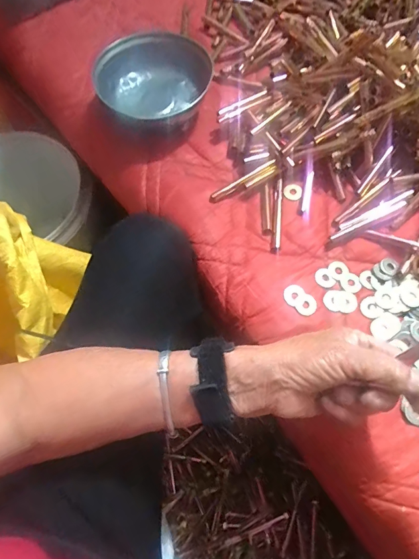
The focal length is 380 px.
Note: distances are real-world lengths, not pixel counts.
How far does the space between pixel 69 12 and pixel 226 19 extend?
0.252 m

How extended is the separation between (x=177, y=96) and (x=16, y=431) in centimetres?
41.4

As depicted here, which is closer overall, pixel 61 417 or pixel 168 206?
pixel 61 417

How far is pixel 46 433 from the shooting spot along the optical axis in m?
0.283

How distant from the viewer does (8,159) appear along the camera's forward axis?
0.741 meters

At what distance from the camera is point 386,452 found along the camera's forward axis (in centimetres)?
33.3

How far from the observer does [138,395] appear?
297 mm

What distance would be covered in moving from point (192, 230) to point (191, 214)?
0.063ft

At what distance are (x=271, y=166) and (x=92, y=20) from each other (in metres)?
0.444

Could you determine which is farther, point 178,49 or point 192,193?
point 178,49

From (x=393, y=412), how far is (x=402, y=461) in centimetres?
4.0

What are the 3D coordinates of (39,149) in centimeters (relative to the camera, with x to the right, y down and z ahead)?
(-33.4, -25.6, 75.0)

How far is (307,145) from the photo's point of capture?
0.435 m

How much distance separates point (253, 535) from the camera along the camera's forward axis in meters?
0.590

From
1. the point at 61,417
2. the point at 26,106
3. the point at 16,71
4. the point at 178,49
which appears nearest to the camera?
the point at 61,417

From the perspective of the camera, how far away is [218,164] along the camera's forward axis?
1.521ft

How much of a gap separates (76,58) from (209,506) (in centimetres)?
83.4

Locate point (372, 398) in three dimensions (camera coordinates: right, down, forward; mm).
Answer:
(118, 86, 277)

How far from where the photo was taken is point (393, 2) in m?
0.517

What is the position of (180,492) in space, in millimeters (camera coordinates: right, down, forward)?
(-50, 367, 659)

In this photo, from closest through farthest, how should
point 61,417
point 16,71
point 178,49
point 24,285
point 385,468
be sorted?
1. point 61,417
2. point 385,468
3. point 24,285
4. point 178,49
5. point 16,71

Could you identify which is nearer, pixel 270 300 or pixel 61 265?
pixel 270 300

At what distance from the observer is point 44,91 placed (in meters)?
0.817
